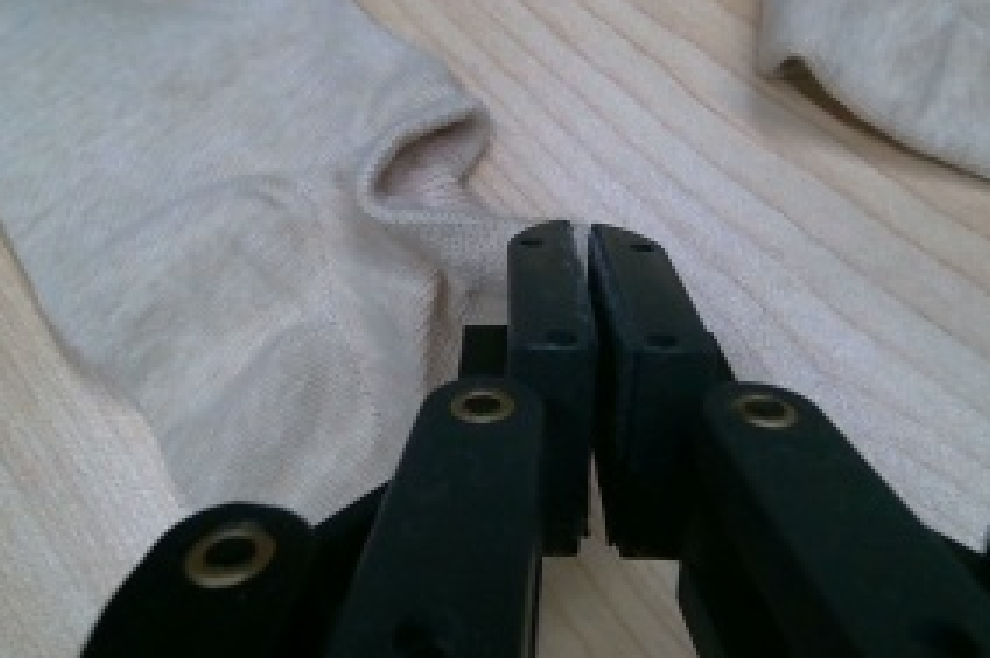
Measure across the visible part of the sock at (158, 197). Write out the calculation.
Actual size ≈ 7.8 cm
Opposite edges: (37, 295), (376, 25)
Size in pixels = √((376 − 37)² + (295 − 25)²) = 433 px
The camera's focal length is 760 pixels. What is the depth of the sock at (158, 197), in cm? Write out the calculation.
Distance from the camera = focal length × actual size / size in pixels = 760 × 7.8 / 433 = 13.7 cm
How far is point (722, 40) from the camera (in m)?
0.153
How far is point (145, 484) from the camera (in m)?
0.119
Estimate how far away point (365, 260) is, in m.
0.117
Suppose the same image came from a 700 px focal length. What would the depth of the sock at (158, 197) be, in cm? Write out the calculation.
Distance from the camera = focal length × actual size / size in pixels = 700 × 7.8 / 433 = 12.6 cm
